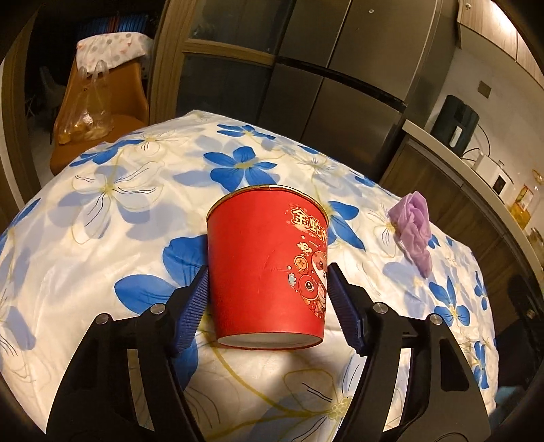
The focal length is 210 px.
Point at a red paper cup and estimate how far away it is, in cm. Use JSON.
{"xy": [267, 234], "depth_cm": 9.9}
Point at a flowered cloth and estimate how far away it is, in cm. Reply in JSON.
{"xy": [114, 234], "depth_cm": 11.7}
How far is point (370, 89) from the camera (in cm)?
59.9
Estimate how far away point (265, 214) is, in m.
0.10
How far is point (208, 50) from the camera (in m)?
0.69
